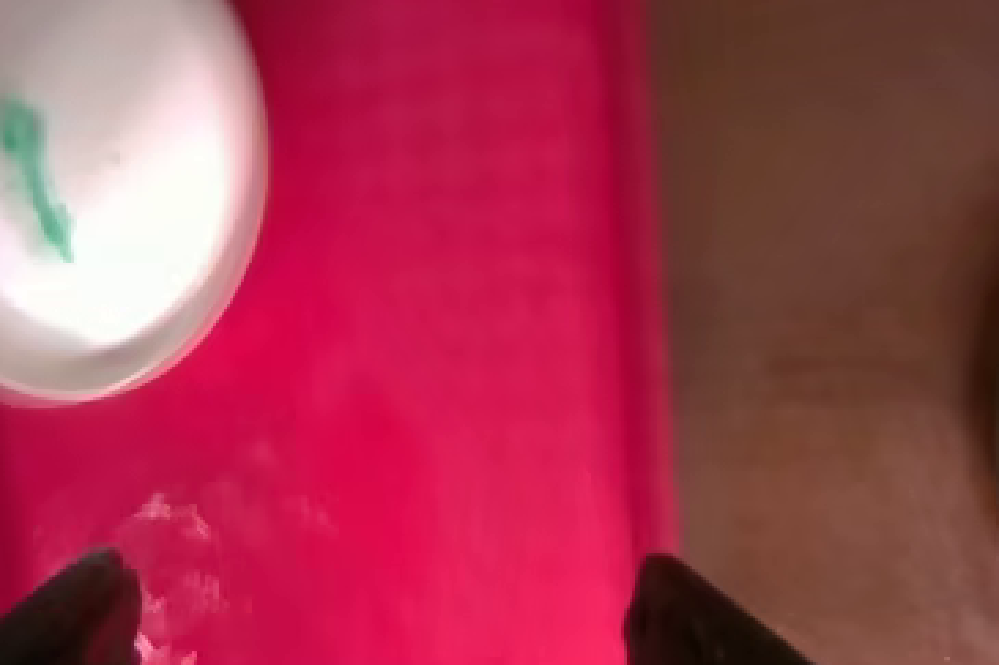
### Forward gap along the gripper's axis between gripper tips and the white plate near [39, 94] (millimeters)? No need to be exact.
270 millimeters

### Should the jaws be shifted right to match up with the white plate near [39, 94]? Return a boolean.
false

